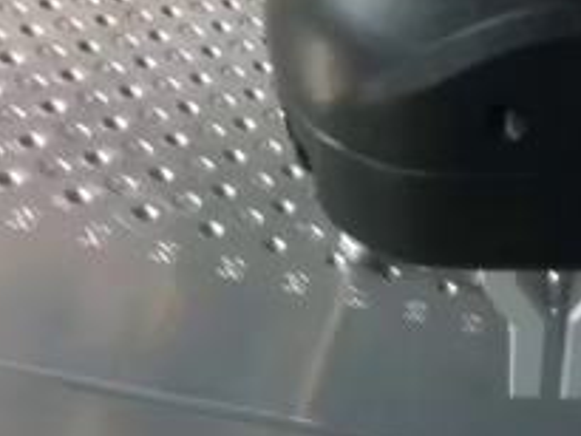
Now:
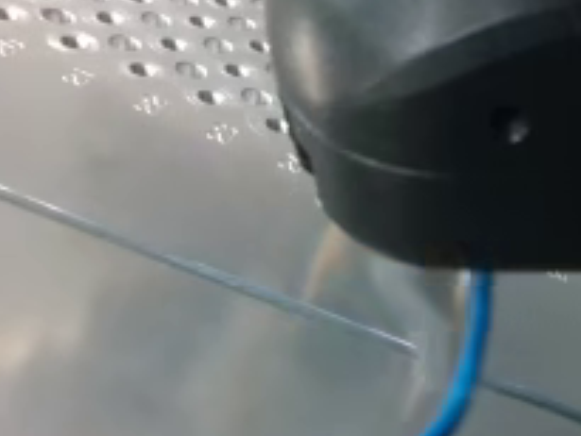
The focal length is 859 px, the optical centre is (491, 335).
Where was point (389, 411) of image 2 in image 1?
out of view
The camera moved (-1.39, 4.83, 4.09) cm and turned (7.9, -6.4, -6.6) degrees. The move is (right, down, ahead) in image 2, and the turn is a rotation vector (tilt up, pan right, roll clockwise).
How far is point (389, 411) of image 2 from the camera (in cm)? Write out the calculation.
Match in image 1: out of view, so can't triangulate
Depth ≈ 18.5 cm
